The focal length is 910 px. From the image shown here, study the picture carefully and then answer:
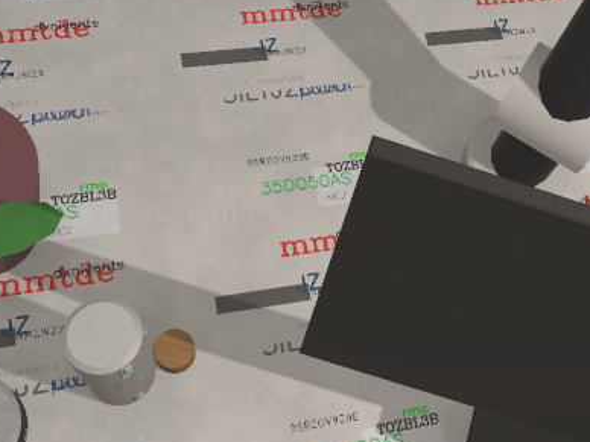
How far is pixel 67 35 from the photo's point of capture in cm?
86.8

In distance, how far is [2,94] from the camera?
2.762 feet

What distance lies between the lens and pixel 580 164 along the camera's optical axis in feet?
2.306

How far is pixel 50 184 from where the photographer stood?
815 millimetres

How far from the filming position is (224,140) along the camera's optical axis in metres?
0.841

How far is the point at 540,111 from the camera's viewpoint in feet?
2.272

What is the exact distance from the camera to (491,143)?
82.1 centimetres

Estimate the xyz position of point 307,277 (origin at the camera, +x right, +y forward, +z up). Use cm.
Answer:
(1.2, 80.1, -4.9)

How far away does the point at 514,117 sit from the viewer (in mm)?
706

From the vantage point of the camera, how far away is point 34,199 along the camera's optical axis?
0.702 meters

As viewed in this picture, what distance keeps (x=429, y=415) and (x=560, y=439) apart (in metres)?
0.113

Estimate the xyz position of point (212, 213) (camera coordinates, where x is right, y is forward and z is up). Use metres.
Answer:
(-0.072, 0.816, 0.007)

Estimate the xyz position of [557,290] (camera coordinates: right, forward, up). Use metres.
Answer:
(0.115, 0.389, -0.031)
